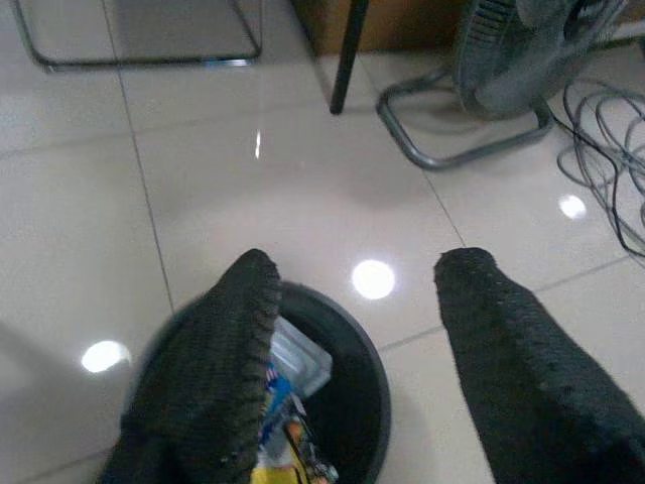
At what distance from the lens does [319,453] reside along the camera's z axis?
0.41 m

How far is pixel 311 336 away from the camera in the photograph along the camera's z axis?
499 millimetres

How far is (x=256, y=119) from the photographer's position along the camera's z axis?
2.810 ft

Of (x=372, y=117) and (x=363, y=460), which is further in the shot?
(x=372, y=117)

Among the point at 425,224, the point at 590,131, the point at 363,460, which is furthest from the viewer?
the point at 590,131

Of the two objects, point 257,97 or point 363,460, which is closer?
point 363,460

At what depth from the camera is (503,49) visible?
0.65 m

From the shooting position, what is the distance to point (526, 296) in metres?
0.08

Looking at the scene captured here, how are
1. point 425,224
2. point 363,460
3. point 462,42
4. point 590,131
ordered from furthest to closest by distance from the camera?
1. point 590,131
2. point 425,224
3. point 462,42
4. point 363,460

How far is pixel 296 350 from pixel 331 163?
0.46 metres

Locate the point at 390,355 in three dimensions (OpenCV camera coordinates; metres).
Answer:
(0.103, 0.183, 0.675)

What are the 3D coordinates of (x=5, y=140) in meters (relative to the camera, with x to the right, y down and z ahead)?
(-0.583, -0.187, 0.734)

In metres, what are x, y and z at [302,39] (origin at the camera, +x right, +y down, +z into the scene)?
(-0.061, -0.491, 0.980)

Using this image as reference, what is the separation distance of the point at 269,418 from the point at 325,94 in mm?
704

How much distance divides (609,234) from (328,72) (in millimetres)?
715

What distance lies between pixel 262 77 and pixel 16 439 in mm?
775

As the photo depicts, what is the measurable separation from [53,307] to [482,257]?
0.70 m

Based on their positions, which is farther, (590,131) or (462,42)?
(590,131)

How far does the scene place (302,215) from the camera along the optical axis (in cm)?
77.6

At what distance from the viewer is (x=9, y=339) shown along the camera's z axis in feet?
1.94

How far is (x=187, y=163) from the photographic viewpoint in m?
0.78

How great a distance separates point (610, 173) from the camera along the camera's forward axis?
955 mm

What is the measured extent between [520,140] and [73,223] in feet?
3.01
